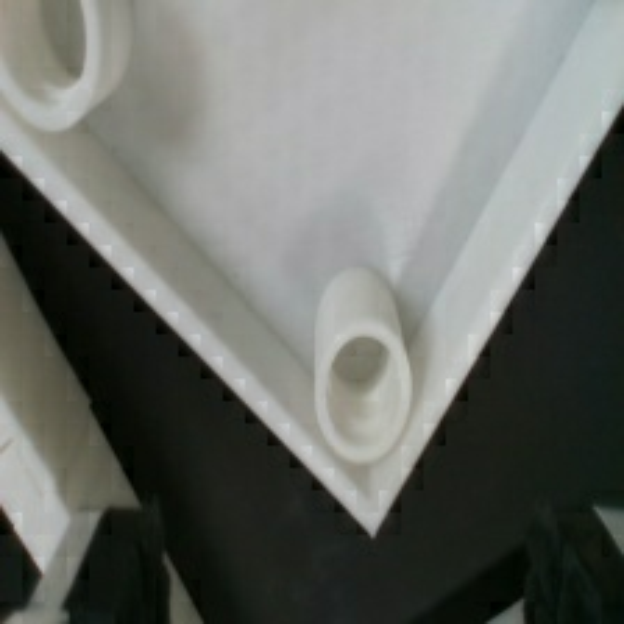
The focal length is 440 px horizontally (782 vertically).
Operator: If I'm looking through this camera, how far away is the spot at <447, 402> in centimeters?
Robot: 15.2
Operator: What is the depth value of the spot at <243, 257> in centimeters?
Robot: 16.7
Operator: Work out which of the spot at <477, 293> and the socket at <363, 369> is closer to the camera.
Robot: spot at <477, 293>
Operator: I want to know how far the spot at <586, 466> is from the camera. (in centimeters)
Robot: 19.3
Operator: closer to camera: the spot at <268, 143> or the spot at <318, 575>?
Robot: spot at <268, 143>
Operator: Depth of the spot at <369, 472> from the viewer in centimeters?
Robot: 16.7
